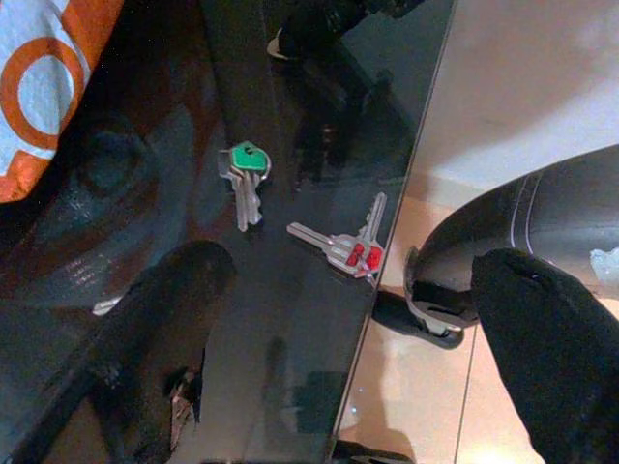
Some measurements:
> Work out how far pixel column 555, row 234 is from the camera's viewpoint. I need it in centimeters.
It's about 26.0 cm away.
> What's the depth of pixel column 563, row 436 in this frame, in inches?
It's about 2.6 in away.
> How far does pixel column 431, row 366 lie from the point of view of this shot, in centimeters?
78.8 cm, roughly.
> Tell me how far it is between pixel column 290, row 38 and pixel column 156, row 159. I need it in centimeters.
11.8 cm or so.
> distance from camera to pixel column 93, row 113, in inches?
9.8 in, roughly.
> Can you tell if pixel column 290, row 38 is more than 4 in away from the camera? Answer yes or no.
yes
